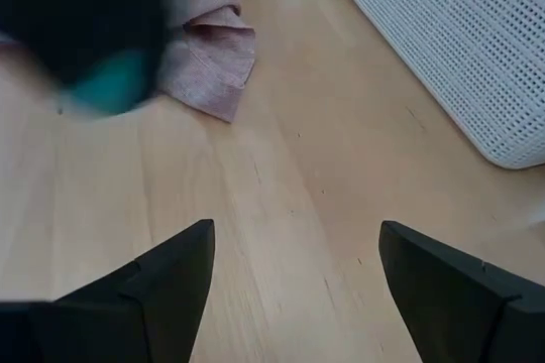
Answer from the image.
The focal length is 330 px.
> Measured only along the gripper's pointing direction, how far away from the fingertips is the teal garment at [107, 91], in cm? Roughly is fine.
14 cm.
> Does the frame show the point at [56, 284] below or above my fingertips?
Below.
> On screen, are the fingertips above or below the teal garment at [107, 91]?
Below.
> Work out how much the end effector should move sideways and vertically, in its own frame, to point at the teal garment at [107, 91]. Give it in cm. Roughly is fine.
12 cm to the left / 4 cm up.
